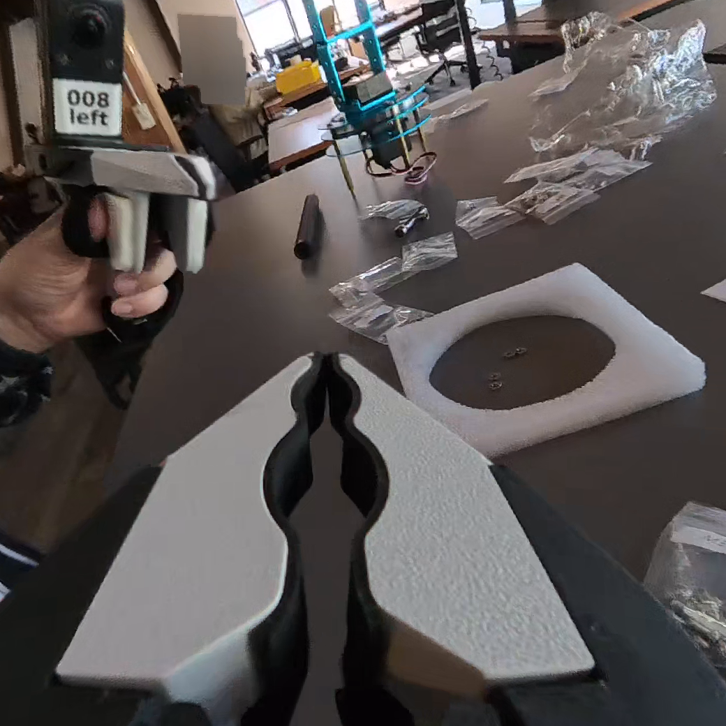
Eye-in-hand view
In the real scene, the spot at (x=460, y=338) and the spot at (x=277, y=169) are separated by 2504 mm, point to point.
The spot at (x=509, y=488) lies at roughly 91 mm from the camera.
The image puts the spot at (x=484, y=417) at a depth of 246 mm.
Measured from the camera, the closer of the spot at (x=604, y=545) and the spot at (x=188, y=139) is the spot at (x=604, y=545).
